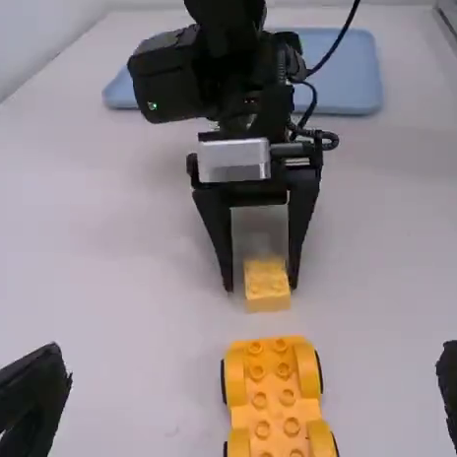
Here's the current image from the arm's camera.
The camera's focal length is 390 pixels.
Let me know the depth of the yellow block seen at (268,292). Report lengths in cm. 28.4 cm.
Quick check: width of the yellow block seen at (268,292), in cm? 3.2 cm.
